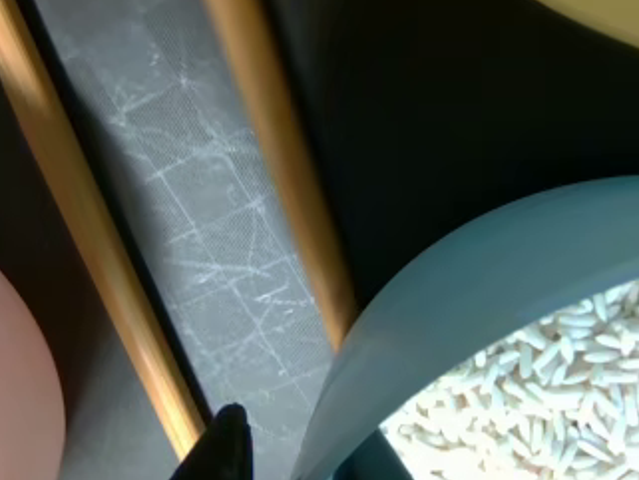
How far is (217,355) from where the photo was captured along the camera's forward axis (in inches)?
5.18

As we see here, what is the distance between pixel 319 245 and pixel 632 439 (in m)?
0.071

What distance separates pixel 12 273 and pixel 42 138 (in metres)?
0.032

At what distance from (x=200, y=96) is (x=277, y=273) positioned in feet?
0.118

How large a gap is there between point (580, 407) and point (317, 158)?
69 mm

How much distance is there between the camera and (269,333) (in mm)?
129

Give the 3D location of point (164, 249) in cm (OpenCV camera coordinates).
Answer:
(-3.0, 0.2, 12.2)

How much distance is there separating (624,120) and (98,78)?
0.288ft

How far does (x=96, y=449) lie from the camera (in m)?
0.145

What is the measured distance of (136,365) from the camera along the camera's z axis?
13.2cm

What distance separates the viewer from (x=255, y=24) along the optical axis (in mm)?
102

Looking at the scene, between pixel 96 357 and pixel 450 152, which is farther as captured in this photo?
pixel 96 357

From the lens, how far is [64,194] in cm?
11.6

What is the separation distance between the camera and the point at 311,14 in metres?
0.103

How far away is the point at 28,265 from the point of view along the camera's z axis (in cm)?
12.5

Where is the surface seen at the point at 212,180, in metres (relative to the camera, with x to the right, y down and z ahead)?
(-0.019, -0.011, 0.115)

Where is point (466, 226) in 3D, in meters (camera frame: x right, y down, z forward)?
(0.026, -0.003, 0.115)

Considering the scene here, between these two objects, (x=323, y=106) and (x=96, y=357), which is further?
(x=96, y=357)

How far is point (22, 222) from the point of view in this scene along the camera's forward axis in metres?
0.121

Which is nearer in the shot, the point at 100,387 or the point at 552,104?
the point at 552,104

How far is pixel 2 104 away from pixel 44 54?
1.3 cm
